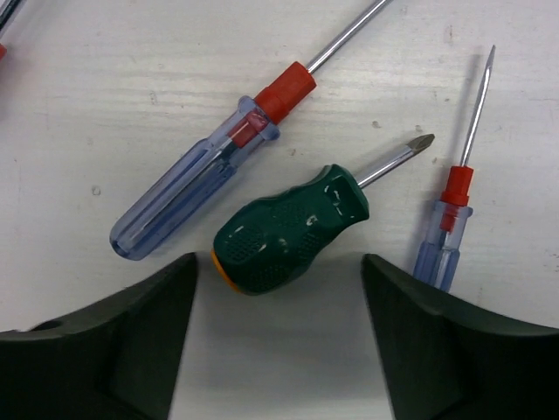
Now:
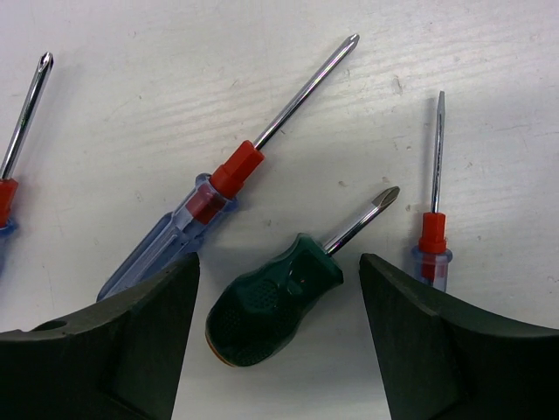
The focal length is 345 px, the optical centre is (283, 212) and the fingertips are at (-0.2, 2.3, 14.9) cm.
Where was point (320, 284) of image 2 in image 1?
[348, 215]
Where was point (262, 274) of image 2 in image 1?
[286, 197]
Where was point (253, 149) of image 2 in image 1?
[307, 72]
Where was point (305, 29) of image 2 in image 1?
out of view
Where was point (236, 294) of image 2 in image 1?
[257, 212]
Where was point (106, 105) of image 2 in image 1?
out of view
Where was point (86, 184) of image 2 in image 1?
[92, 72]
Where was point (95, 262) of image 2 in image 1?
[84, 166]
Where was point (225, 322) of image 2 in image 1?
[241, 239]
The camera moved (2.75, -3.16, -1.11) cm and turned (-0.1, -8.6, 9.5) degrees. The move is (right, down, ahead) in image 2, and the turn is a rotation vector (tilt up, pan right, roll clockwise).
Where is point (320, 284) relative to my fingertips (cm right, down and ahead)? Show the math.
In image 1: (348, 215)
Lens distortion: small
Corrected for the turn = (348, 215) rotated by (0.1, 8.6, -9.5) degrees = (403, 199)
Disparity in y = 199 − 284 = -85 px
Pixels from centre = 199 − 212 = -13 px
Depth = (focal length × move down − pixels from centre × move ahead) ÷ disparity = (345 × (-3.16) − (-13) × (-1.11)) ÷ (-85) = (-1090.2 − 14.43) ÷ (-85) = -1104.63 ÷ (-85) = 13.0 cm
Right of the camera = (x − centre x) × depth ÷ focal length = (320 − 283) × 13.0 ÷ 345 = 1.4 cm
Down from the camera = (y − centre y) × depth ÷ focal length = (284 − 212) × 13.0 ÷ 345 = 2.7 cm
Offset = (right, down, depth) − fingertips = (1.4, 2.7, 13.0) − (-0.2, 2.3, 14.9) = (1.6, 0.4, -1.9) cm
Between the fingers? maybe
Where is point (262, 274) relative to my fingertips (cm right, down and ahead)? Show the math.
In image 1: (286, 197)
Lens distortion: small
Corrected for the turn = (286, 197) rotated by (0.1, 8.6, -9.5) degrees = (335, 192)
Disparity in y = 192 − 274 = -82 px
Pixels from centre = 192 − 212 = -20 px
Depth = (focal length × move down − pixels from centre × move ahead) ÷ disparity = (345 × (-3.16) − (-20) × (-1.11)) ÷ (-82) = (-1090.2 − 22.2) ÷ (-82) = -1112.4 ÷ (-82) = 13.6 cm
Right of the camera = (x − centre x) × depth ÷ focal length = (262 − 283) × 13.6 ÷ 345 = -0.8 cm
Down from the camera = (y − centre y) × depth ÷ focal length = (274 − 212) × 13.6 ÷ 345 = 2.4 cm
Offset = (right, down, depth) − fingertips = (-0.8, 2.4, 13.6) − (-0.2, 2.3, 14.9) = (-0.6, 0.1, -1.3) cm
Between the fingers? yes
